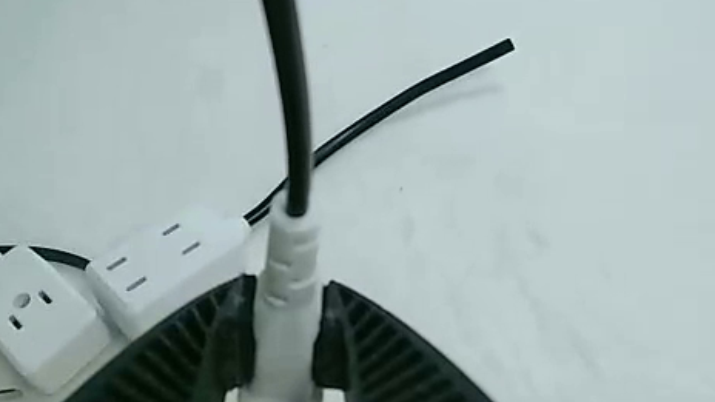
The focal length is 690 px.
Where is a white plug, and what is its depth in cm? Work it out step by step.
Position in the image: (168, 264)
Endpoints: (101, 305), (241, 220)
Span in pixels = sqrt((241 - 101)^2 + (305 - 220)^2) = 164 px
Actual span ≈ 5.7 cm
Depth = focal length * actual span / span in pixels = 690 * 5.7 / 164 = 24.0 cm
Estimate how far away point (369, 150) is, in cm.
28.7
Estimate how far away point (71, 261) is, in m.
0.27
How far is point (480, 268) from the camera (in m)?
0.25
